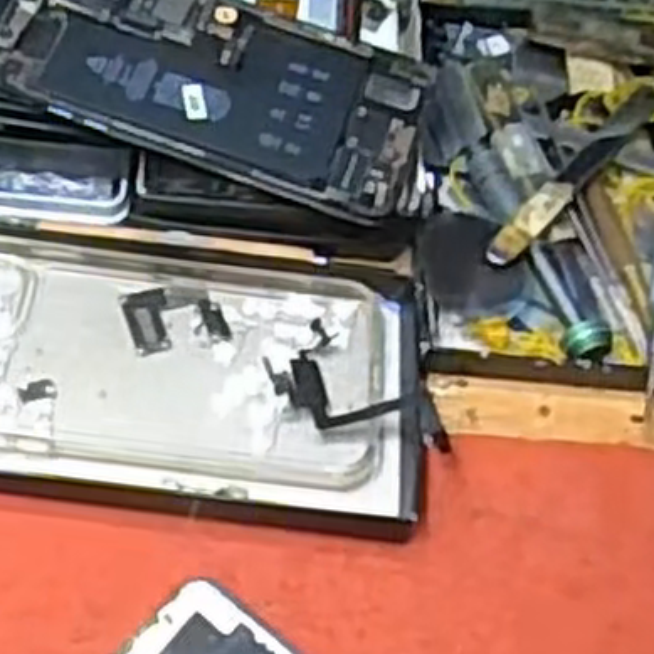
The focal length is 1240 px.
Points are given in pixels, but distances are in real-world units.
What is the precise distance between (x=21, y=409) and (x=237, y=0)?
6.93 inches

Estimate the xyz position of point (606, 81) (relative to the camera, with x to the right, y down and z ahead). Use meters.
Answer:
(0.111, -0.099, 0.506)

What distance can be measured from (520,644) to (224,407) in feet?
0.379

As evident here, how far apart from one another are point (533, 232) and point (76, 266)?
0.532ft

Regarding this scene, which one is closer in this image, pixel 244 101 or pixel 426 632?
pixel 426 632

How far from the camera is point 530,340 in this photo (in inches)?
17.32

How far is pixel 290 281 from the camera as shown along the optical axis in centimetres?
44.2

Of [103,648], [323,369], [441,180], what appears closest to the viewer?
[103,648]

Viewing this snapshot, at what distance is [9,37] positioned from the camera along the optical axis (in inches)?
16.91

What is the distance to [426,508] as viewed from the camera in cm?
40.3

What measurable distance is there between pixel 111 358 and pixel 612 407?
17.1 cm

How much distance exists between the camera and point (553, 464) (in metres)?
0.419

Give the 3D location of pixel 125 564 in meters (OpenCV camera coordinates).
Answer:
(-0.061, 0.072, 0.379)

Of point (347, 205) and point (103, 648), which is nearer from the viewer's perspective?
point (103, 648)

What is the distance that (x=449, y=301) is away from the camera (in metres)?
0.438

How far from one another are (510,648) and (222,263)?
15.8 cm

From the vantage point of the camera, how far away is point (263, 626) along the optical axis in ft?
1.226

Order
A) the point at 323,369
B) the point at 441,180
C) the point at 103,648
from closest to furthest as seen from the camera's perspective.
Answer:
the point at 103,648, the point at 323,369, the point at 441,180

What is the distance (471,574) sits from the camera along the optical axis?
0.392 meters

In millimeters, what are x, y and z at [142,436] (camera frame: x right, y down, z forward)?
(-59, 35, 399)

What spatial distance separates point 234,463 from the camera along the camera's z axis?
39.8 centimetres

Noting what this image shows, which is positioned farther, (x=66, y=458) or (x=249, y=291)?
(x=249, y=291)

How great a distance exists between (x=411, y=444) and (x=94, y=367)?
10.7 cm
